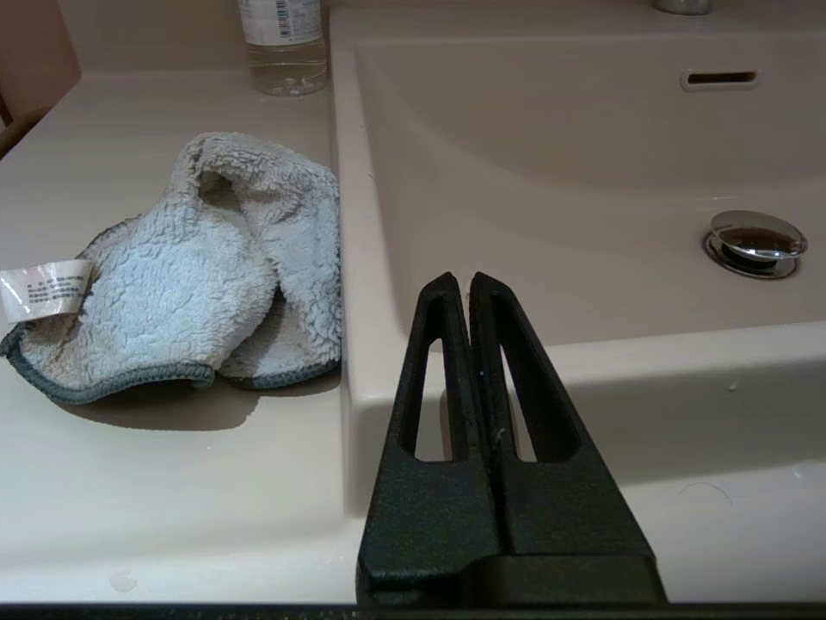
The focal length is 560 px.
grip width for the white label at (45, 288): 0.8 inches.
the white label at (45, 288) measured length: 1.2 inches.
the white label at (45, 288) range from camera: 8.1 inches.
